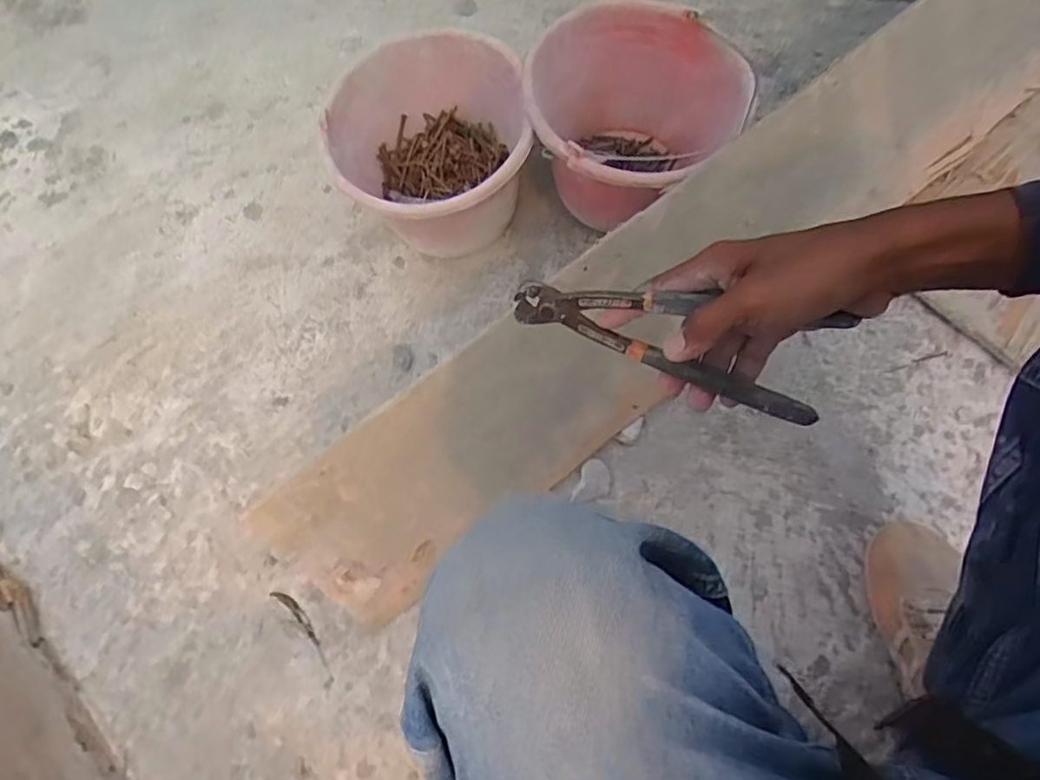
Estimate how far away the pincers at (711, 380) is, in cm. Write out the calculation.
Opposite edges: (515, 294), (860, 320)
Actual size ≈ 23.8 cm
Apparent size = √((860 − 515)² + (320 − 294)²) = 346 px
Focal length ≈ 650 px
Depth = focal length × actual size ÷ apparent size = 650 × 23.8 ÷ 346 = 44.7 cm
